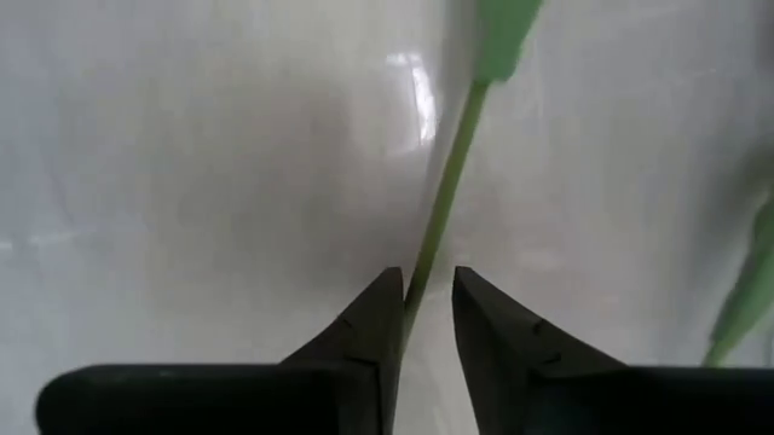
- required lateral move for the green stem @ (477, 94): Right
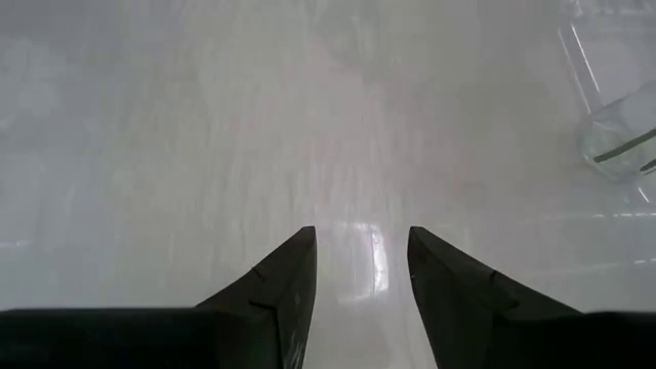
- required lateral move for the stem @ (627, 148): Right
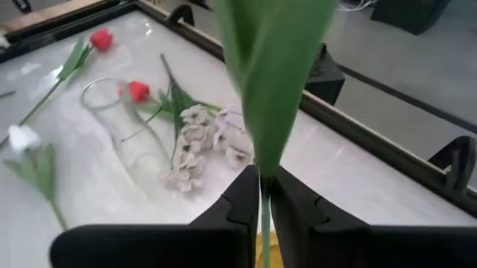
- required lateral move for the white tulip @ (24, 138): Left
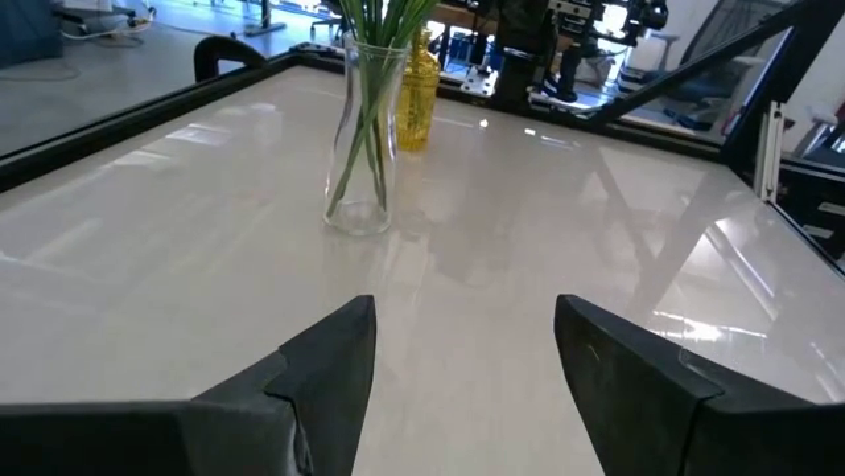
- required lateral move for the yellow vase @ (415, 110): Left
